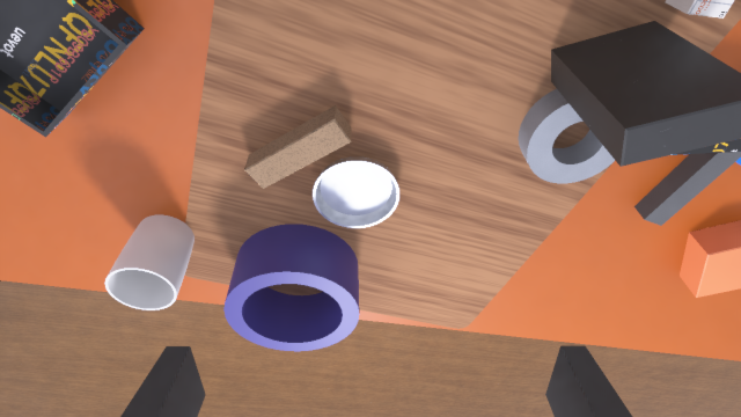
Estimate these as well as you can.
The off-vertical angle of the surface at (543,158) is 90°.
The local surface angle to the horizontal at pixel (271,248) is 90°.
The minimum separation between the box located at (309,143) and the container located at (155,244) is 8.1 centimeters.
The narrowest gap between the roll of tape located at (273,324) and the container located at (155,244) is 3.2 centimeters.
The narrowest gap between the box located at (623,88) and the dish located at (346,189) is 11.3 centimeters.
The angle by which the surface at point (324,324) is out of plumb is 0°.
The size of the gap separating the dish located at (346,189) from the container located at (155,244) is 10.2 centimeters.
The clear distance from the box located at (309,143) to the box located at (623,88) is 12.5 centimeters.
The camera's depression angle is 49°.
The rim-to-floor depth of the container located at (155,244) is 5.0 centimeters.
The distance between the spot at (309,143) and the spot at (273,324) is 17.3 centimeters.
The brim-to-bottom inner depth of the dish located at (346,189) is 0.9 centimeters.
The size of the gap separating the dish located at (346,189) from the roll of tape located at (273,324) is 1.9 centimeters.
